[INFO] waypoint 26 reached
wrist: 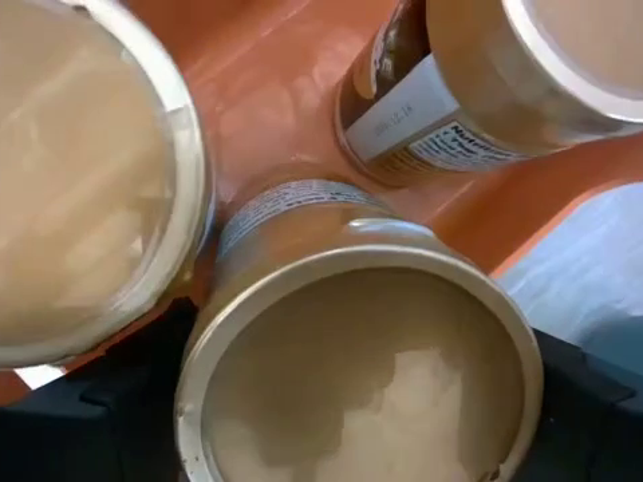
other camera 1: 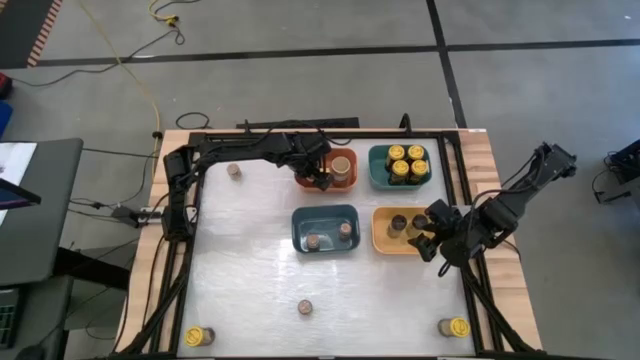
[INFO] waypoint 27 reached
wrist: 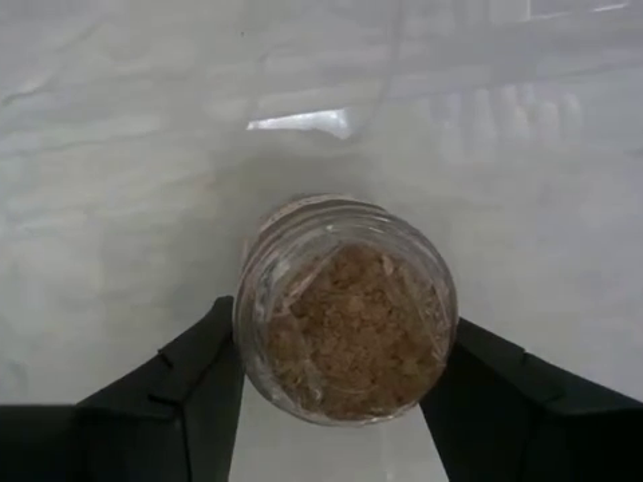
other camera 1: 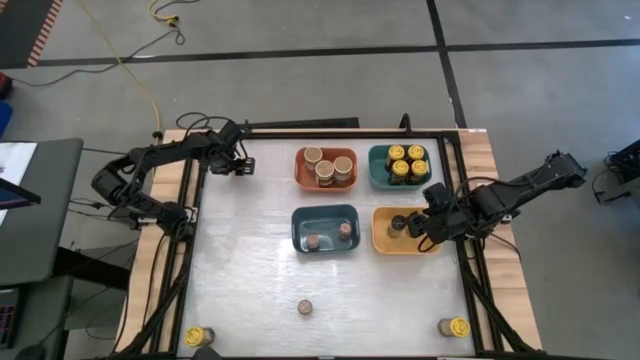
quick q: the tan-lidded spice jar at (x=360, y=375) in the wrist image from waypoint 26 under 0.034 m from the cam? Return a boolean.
False
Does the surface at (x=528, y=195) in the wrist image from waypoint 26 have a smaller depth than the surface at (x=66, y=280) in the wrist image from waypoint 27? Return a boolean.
False
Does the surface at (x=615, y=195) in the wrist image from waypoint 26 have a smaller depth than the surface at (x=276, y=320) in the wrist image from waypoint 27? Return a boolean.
False
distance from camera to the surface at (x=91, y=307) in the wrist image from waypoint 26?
About 0.059 m.
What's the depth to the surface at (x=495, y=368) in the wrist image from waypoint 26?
About 0.073 m.
